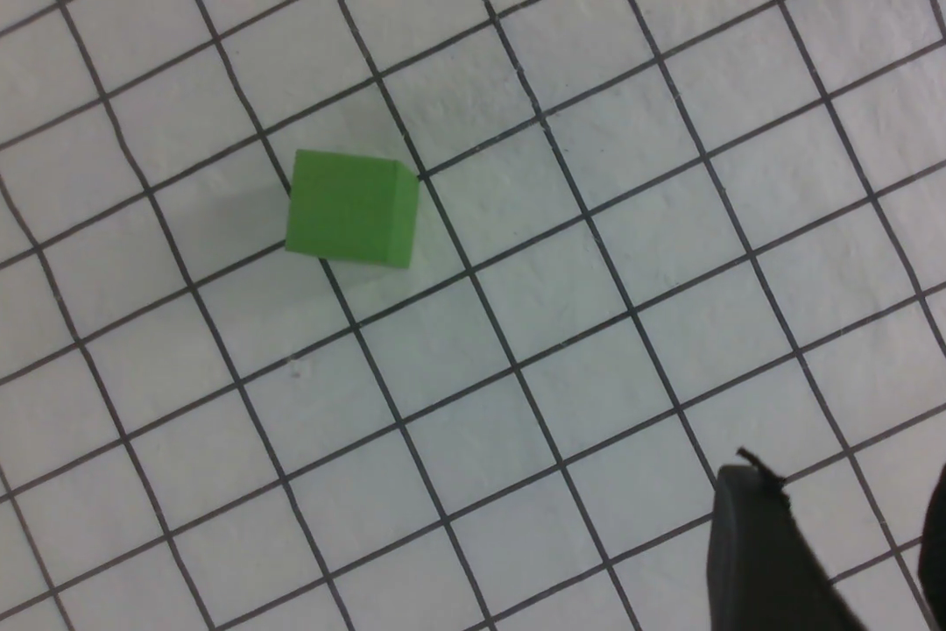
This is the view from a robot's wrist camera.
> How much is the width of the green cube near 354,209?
4.4cm.
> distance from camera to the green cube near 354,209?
26.2cm.
